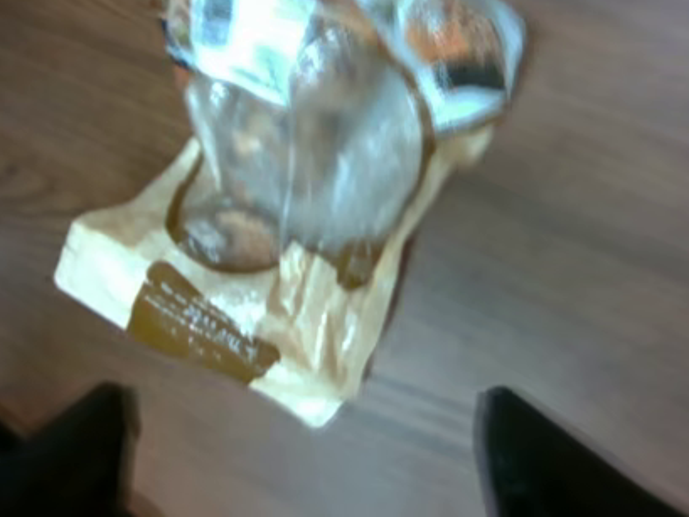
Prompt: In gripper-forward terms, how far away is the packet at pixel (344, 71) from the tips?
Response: About 12.3 cm

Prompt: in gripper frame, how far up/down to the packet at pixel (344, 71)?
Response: 3.6 cm up

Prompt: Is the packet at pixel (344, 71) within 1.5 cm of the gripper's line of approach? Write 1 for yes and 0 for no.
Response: 0

